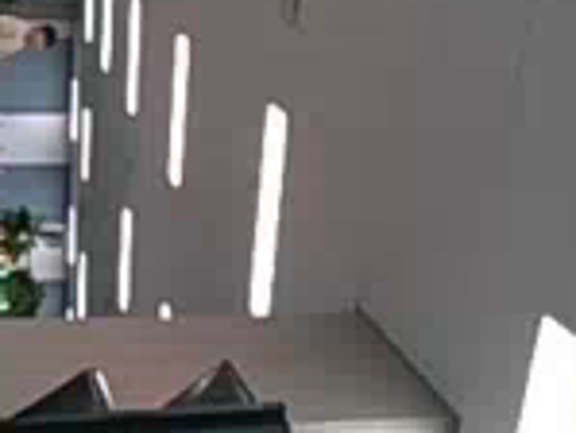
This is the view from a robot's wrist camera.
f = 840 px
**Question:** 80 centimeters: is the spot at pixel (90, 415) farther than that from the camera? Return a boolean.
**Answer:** True

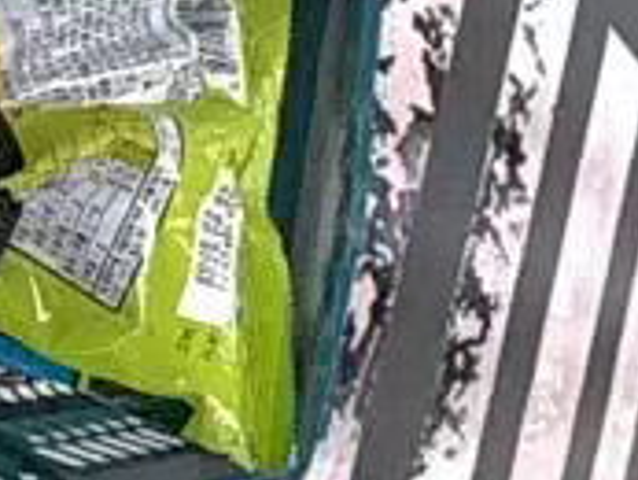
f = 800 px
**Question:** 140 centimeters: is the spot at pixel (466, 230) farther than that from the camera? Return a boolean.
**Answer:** True

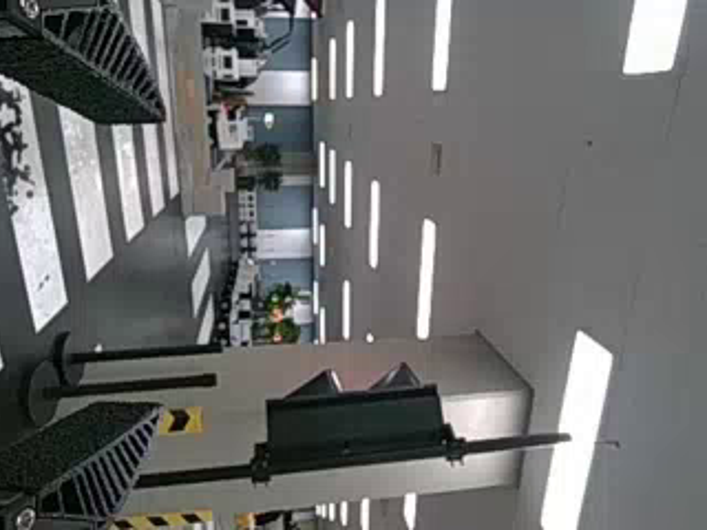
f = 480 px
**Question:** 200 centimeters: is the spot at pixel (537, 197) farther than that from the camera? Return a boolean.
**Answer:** True

